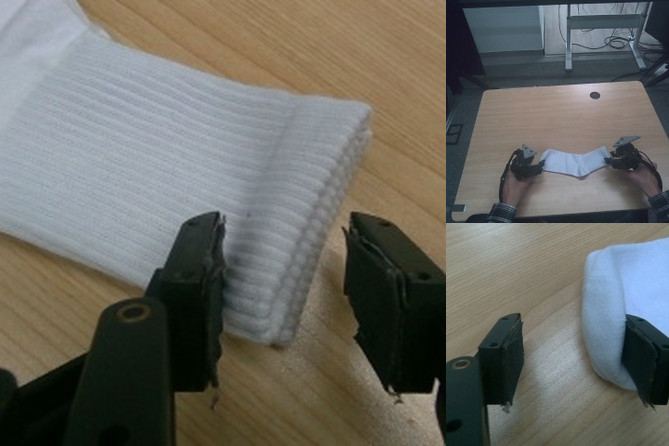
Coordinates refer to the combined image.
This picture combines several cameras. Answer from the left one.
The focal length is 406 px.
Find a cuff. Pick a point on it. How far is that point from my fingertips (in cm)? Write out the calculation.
Where the fingertips would meet: at (282, 246), depth ≈ 11.2 cm
Cuff: at (275, 279), depth ≈ 10.0 cm
Forward = object depth − fingertip depth = 10.0 − 11.2 = -1.2 cm
Right of the fingertips ≈ -0.2 cm
Down from the fingertips ≈ 0.8 cm
Distance = √(forward² + right² + down²) = √((-1.2)² + (-0.2)² + 0.8²) = 1.5 cm
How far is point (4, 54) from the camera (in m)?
0.14
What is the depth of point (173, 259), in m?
0.07
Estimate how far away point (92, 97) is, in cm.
13.0
